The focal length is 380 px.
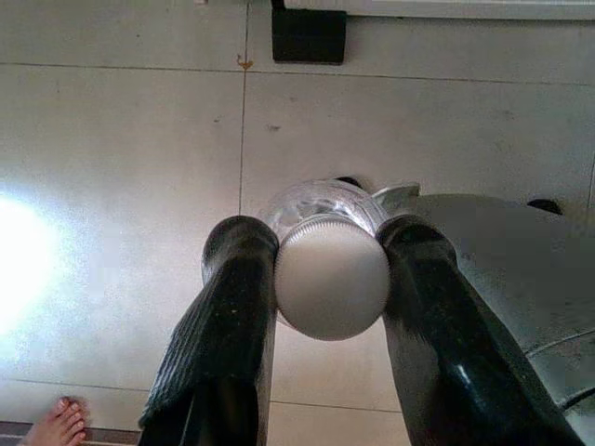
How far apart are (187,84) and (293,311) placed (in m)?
0.615

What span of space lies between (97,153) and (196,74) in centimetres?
21.9

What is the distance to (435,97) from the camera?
0.602m

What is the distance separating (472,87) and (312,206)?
569 mm

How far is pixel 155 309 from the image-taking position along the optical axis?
0.671m

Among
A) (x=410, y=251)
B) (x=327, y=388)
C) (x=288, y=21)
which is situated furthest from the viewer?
(x=327, y=388)

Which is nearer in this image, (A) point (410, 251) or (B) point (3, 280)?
(A) point (410, 251)

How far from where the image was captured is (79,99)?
0.636m

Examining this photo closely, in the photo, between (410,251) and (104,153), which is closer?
(410,251)

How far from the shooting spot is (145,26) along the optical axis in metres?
0.614

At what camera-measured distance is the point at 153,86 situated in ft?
2.048

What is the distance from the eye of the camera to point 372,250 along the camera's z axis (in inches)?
3.44

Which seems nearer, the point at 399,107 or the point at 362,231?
the point at 362,231

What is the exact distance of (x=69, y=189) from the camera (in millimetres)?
656

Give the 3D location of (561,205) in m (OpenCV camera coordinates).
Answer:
(0.422, -0.025, 0.610)

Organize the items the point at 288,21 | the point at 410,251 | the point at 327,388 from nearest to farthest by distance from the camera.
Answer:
the point at 410,251 → the point at 288,21 → the point at 327,388

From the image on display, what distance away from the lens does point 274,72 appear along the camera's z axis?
60.8cm

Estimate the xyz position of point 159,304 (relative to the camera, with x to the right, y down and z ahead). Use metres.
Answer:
(-0.252, 0.147, 0.669)

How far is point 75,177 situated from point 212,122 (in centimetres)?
26.3

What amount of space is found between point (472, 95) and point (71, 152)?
67.8 cm

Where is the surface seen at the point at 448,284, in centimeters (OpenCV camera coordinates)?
(2.7, 1.2, 6.9)

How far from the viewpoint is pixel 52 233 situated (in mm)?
669

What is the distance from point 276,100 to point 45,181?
1.417ft
